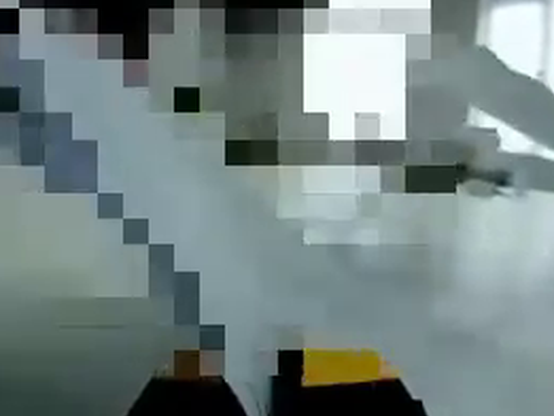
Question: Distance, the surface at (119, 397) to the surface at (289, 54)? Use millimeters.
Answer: 4772 mm.

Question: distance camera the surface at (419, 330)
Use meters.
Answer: 0.374 m.

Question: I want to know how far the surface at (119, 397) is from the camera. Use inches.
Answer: 11.1 in.

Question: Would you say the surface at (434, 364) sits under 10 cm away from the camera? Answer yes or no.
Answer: No.

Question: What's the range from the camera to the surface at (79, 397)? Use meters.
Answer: 0.274 m.

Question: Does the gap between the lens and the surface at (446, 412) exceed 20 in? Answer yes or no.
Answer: No.

